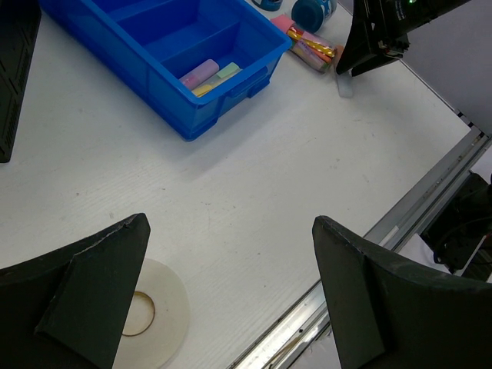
Question: Would the gripper have to move left or right to meet the white tape roll at (157, 308)?
Answer: Should be left.

Question: What's the z-distance of the white tape roll at (157, 308) from the camera? No need to be exact.
Answer: Somewhere near 30 centimetres.

